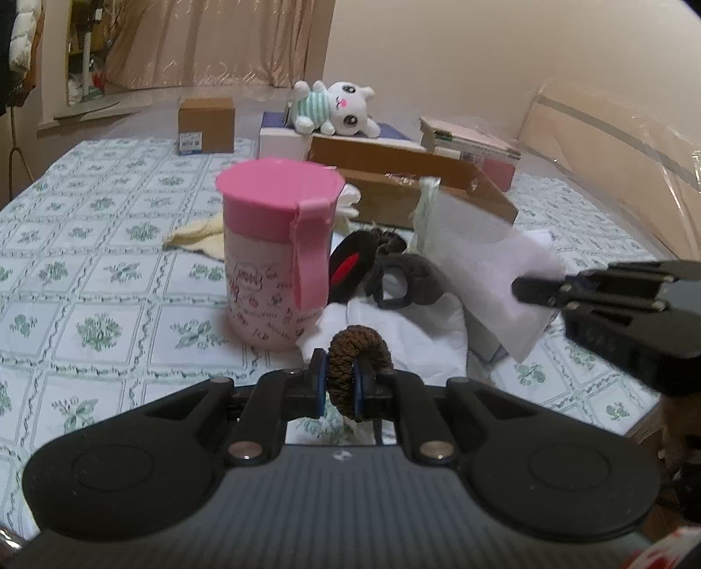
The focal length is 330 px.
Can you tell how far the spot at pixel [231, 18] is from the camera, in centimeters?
It's about 149.9 cm away.
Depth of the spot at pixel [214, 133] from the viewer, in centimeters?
Roughly 59.5 cm from the viewpoint.
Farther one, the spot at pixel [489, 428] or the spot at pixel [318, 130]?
The spot at pixel [318, 130] is further away.
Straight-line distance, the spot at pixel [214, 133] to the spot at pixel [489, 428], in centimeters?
I get 69.4 cm.
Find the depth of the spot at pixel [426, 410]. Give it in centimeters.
About 7.6 cm from the camera.
